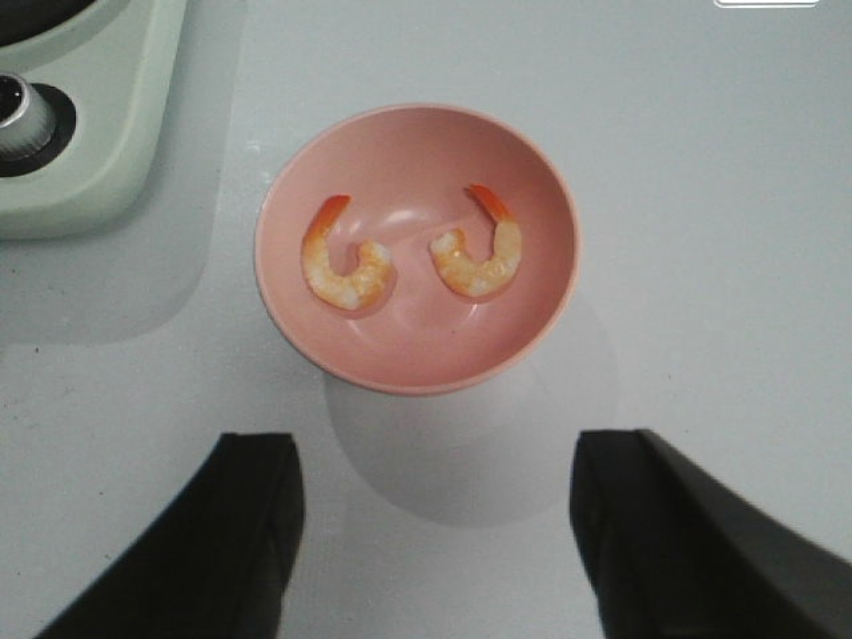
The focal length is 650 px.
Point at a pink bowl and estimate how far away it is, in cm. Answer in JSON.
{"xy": [406, 160], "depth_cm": 31.5}
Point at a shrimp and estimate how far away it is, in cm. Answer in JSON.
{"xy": [353, 292], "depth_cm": 31.1}
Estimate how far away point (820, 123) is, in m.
0.360
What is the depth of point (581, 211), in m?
0.344
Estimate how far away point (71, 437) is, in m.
0.305
